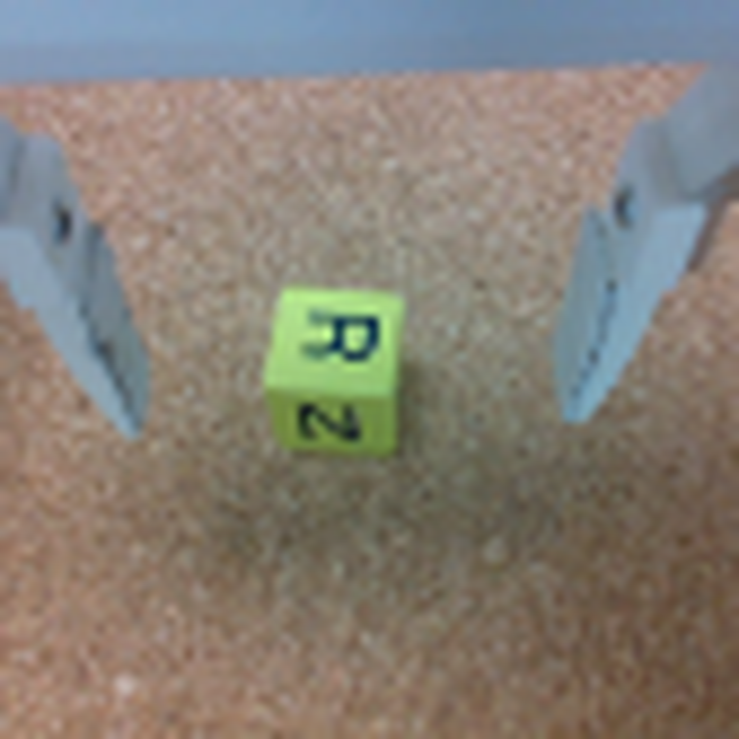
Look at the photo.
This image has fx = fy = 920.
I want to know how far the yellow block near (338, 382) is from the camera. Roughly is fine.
About 10 in from the camera.
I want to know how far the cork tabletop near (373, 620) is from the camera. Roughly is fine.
About 10 in from the camera.
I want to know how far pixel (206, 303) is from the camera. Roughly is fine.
About 12 in from the camera.
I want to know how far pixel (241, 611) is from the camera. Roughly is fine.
About 10 in from the camera.
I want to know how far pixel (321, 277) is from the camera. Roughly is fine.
About 12 in from the camera.
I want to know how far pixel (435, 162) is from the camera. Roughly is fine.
About 13 in from the camera.
